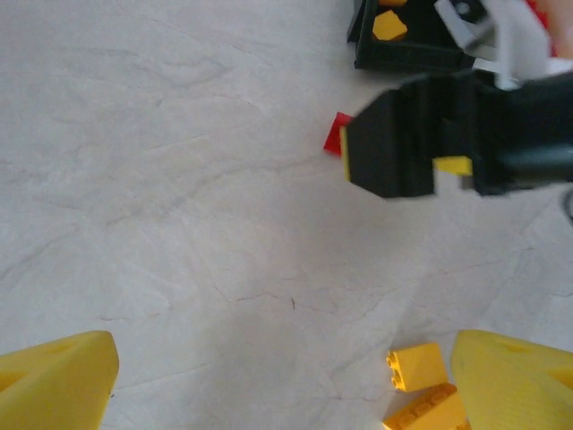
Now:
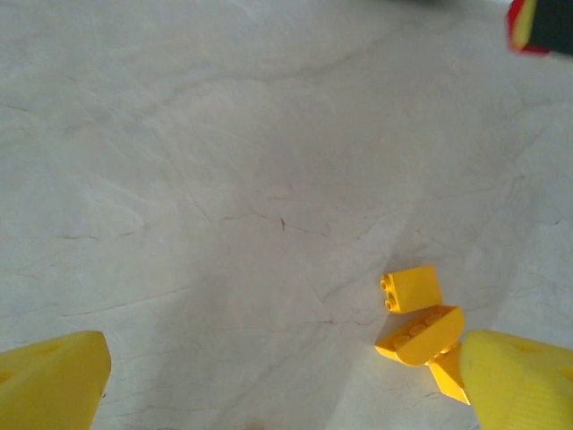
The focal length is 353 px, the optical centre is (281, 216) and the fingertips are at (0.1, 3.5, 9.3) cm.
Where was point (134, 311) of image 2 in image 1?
[160, 386]
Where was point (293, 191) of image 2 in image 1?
[302, 271]
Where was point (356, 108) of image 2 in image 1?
[361, 191]
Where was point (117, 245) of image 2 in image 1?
[146, 326]
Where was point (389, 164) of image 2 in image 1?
[394, 242]
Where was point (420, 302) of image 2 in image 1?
[424, 380]
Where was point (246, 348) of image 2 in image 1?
[258, 423]
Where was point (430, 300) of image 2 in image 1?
[435, 379]
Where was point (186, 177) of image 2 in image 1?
[207, 262]
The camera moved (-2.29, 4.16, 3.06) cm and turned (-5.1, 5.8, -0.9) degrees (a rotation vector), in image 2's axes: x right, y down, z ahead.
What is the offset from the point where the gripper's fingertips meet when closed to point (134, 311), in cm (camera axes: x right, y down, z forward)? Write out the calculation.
In image 1: (160, 386)
Lens distortion: small
Corrected for the turn = (160, 386) rotated by (5.1, -5.8, 0.9) degrees = (122, 353)
Disparity in y = 353 − 311 = 42 px
Pixels from centre = 353 − 216 = 137 px
Depth = (focal length × move down − pixels from centre × move ahead) / disparity = (353 × 4.16 − 137 × 3.06) / 42 = (1468.48 − 419.22) / 42 = 1049.26 / 42 = 25.0 cm
Right of the camera = (x − centre x) × depth / focal length = (134 − 281) × 25.0 / 353 = -10.4 cm
Down from the camera = (y − centre y) × depth / focal length = (311 − 216) × 25.0 / 353 = 6.7 cm
From the fingertips = (right, down, depth) − fingertips = (-10.4, 6.7, 25.0) − (0.1, 3.5, 9.3) = (-10.5, 3.2, 15.7) cm
Is that point where the fingertips would close? no
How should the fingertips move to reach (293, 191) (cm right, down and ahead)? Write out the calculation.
In image 1: (302, 271)
Lens distortion: small
Corrected for the turn = (302, 271) rotated by (5.1, -5.8, 0.9) degrees = (266, 239)
Disparity in y = 239 − 191 = 48 px
Pixels from centre = 239 − 216 = 23 px
Depth = (focal length × move down − pixels from centre × move ahead) / disparity = (353 × 4.16 − 23 × 3.06) / 48 = (1468.48 − 70.38) / 48 = 1398.1 / 48 = 29.1 cm
Right of the camera = (x − centre x) × depth / focal length = (293 − 281) × 29.1 / 353 = 1.0 cm
Down from the camera = (y − centre y) × depth / focal length = (191 − 216) × 29.1 / 353 = -2.1 cm
From the fingertips = (right, down, depth) − fingertips = (1.0, -2.1, 29.1) − (0.1, 3.5, 9.3) = (0.9, -5.6, 19.8) cm
Is that point where the fingertips would close? no
